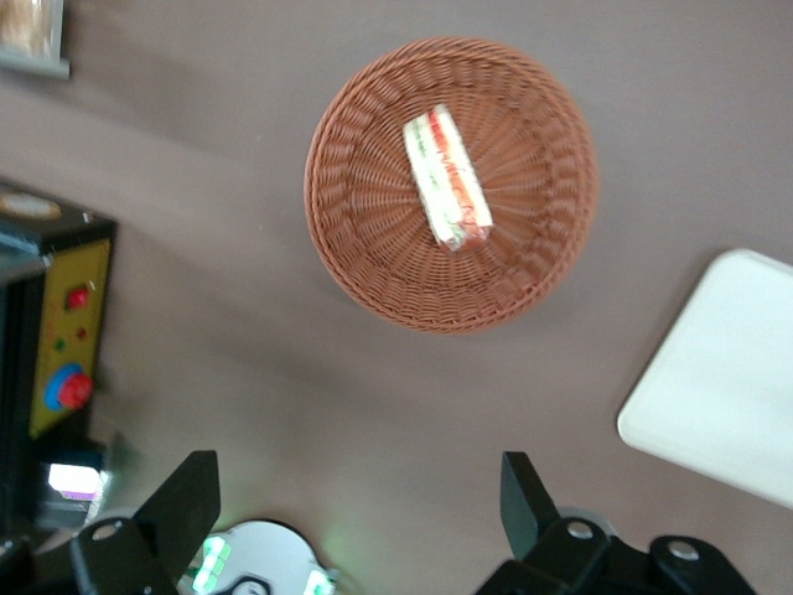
Does the basket near (359,248) lie within 4 centimeters of the gripper's aim line? -> No
I need the sandwich lined up with the gripper without moving the gripper. Should I move it left or right, as it appears in the image? -> left
So if the arm pushes the gripper 89 centimeters forward, do the fingertips end up past the basket near (359,248) or not? -> Yes
With this view, which vertical direction should the gripper go to avoid bumping into the sandwich? -> down
